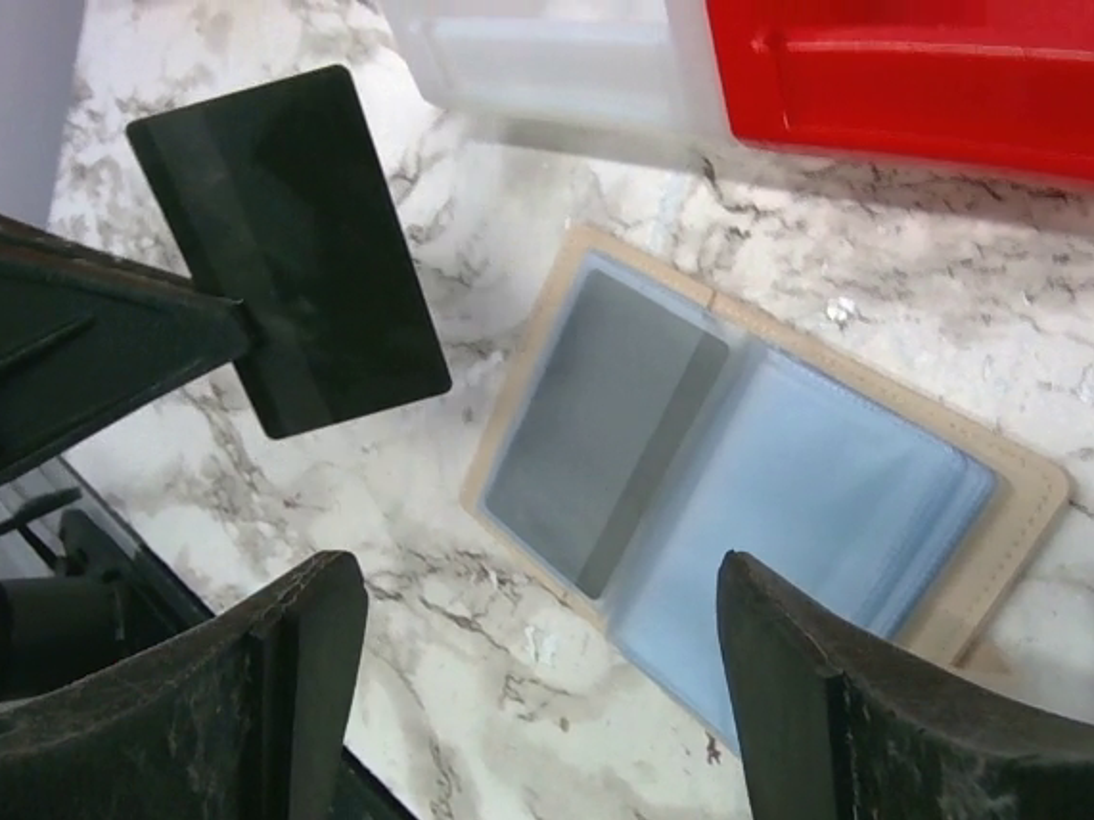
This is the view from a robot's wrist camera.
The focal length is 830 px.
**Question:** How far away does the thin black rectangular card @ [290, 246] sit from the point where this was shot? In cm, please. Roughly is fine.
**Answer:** Maybe 20 centimetres.

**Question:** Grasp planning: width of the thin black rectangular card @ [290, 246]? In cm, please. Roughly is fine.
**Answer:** It measures about 5 centimetres.

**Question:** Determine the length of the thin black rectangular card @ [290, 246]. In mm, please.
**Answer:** About 83 millimetres, I think.

